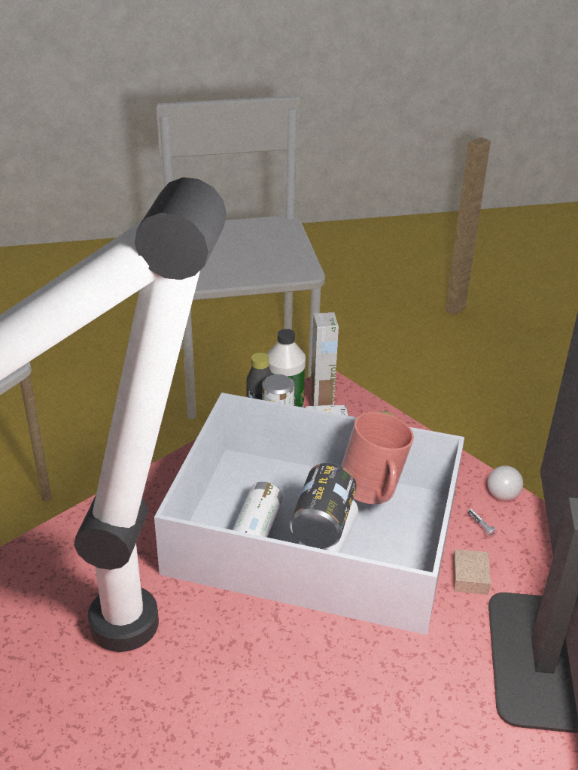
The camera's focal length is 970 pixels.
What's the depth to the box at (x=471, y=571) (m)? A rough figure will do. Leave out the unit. 1.4
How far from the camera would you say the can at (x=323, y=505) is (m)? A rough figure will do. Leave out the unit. 1.3
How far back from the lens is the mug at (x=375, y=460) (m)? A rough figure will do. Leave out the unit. 1.4
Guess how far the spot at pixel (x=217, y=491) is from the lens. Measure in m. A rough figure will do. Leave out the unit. 1.6
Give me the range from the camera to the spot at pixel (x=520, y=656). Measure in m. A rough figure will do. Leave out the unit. 1.3
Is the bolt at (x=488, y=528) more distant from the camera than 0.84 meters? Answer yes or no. Yes
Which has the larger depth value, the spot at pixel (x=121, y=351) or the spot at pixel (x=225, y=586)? spot at pixel (x=121, y=351)
